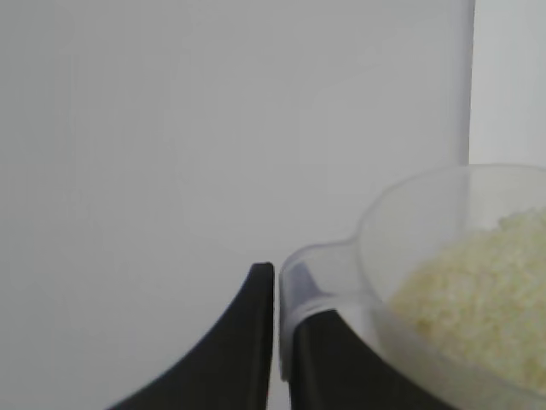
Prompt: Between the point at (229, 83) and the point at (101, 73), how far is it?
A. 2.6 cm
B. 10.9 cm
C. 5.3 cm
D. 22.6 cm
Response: B

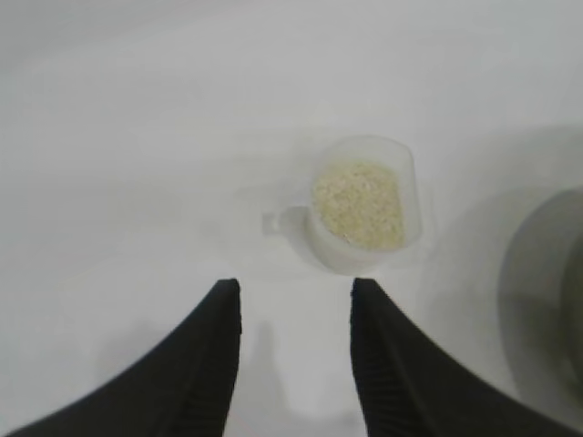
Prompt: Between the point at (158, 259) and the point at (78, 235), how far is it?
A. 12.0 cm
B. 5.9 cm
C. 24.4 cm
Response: B

